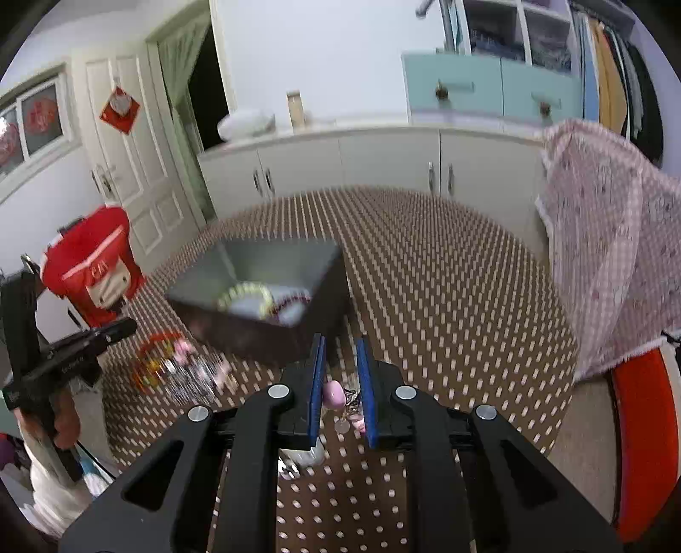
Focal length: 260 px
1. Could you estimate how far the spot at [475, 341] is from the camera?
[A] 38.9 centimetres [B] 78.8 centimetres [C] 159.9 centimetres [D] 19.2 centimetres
D
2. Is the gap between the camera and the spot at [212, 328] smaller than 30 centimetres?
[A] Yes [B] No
A
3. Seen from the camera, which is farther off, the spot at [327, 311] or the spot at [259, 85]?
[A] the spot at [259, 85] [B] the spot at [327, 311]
A
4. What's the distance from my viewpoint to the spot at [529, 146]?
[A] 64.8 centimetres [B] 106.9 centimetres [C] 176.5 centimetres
A
